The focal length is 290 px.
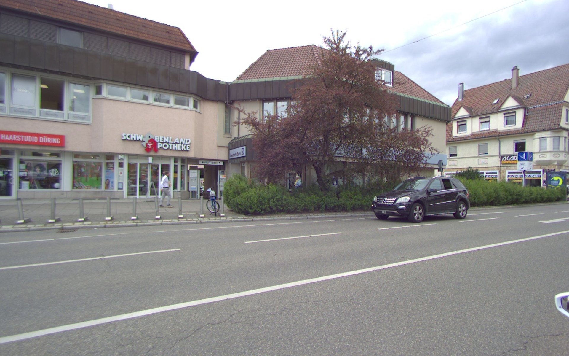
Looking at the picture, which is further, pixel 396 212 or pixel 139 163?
pixel 139 163

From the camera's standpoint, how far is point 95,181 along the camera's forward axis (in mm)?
18665

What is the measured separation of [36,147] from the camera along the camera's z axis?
54.5 feet

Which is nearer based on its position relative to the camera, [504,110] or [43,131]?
[43,131]

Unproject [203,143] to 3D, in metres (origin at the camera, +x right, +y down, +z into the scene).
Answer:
(-5.93, -2.52, 20.82)

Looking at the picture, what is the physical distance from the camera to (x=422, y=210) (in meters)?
11.3

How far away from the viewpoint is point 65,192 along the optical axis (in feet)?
56.4

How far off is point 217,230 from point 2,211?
9099 millimetres

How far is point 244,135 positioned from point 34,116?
1137 centimetres

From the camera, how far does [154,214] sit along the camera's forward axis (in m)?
11.0

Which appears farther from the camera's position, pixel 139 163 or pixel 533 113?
pixel 533 113

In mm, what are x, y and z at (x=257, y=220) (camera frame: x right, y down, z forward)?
(-1085, 1464, 10994)

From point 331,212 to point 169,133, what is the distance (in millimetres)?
11852

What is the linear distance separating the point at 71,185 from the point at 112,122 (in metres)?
4.43

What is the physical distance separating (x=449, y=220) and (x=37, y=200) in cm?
1885

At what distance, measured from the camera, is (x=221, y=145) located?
2145 cm

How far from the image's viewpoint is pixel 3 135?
15168 mm

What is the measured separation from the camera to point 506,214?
43.2 feet

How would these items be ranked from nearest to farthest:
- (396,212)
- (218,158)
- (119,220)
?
1. (119,220)
2. (396,212)
3. (218,158)

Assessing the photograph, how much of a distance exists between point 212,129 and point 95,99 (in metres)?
7.15

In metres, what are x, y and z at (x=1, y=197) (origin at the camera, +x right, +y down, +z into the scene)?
(-14.77, 0.88, 15.13)

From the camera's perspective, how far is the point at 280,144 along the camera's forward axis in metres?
13.1

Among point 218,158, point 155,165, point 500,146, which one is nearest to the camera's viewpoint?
point 218,158
